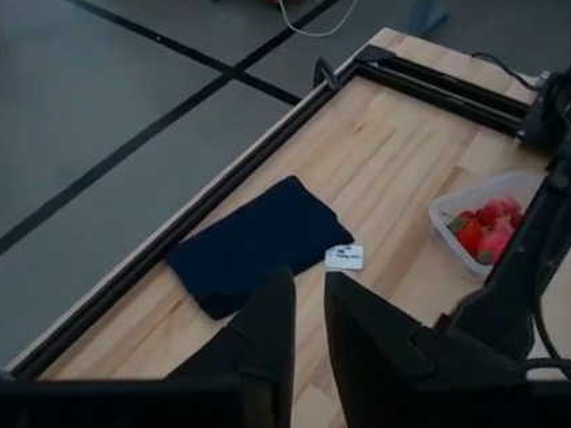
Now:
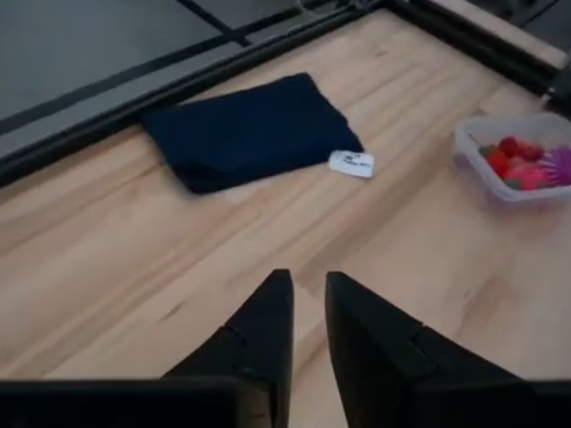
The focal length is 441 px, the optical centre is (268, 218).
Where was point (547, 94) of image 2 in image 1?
[517, 137]
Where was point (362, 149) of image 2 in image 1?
[352, 240]
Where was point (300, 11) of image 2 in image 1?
[293, 32]
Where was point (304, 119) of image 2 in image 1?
[297, 224]
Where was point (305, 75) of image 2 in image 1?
[293, 177]
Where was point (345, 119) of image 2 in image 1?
[334, 214]
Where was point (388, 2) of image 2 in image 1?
[359, 70]
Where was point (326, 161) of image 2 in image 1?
[322, 260]
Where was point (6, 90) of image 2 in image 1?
[40, 176]
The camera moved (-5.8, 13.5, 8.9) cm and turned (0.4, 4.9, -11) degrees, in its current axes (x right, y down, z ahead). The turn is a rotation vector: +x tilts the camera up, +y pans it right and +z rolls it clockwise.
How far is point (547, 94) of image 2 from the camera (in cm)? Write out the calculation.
Same point in image 1: (517, 137)
Lens distortion: small
With the camera's turn undone = (517, 137) rotated by (-0.4, -4.9, 11) degrees = (479, 187)
Parallax in y = 187 - 94 = 93 px
Pixels from centre = 187 - 218 = -31 px
Depth = (focal length * move down - pixels from centre * move ahead) / parallax = (441 * 13.5 - (-31) * 8.9) / 93 = (5953.5 - (-275.9)) / 93 = 6229.4 / 93 = 67.0 cm
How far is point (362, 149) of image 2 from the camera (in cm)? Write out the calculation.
Same point in image 1: (352, 240)
Lens distortion: small
With the camera's turn undone = (352, 240) rotated by (-0.4, -4.9, 11) degrees = (308, 255)
Parallax in y = 255 - 149 = 106 px
Pixels from centre = 255 - 218 = 37 px
Depth = (focal length * move down - pixels from centre * move ahead) / parallax = (441 * 13.5 - 37 * 8.9) / 106 = (5953.5 - 329.3) / 106 = 5624.2 / 106 = 53.1 cm
